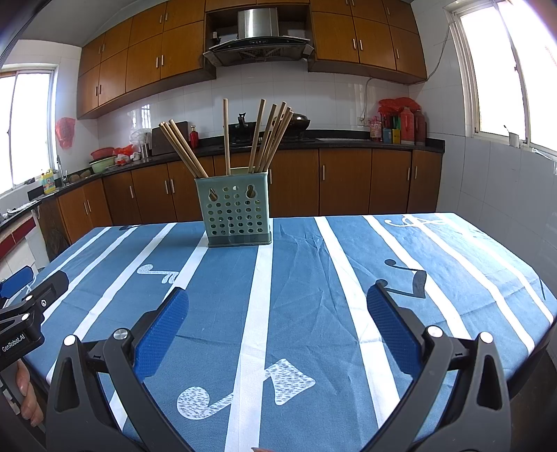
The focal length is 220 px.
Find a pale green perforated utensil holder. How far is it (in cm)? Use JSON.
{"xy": [235, 201], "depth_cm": 39.5}
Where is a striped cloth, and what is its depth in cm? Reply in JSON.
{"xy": [277, 358], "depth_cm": 20.1}
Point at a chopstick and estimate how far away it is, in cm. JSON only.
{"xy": [177, 130], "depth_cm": 30.1}
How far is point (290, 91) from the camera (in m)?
1.791
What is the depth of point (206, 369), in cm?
18.4
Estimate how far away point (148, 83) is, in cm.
135.5
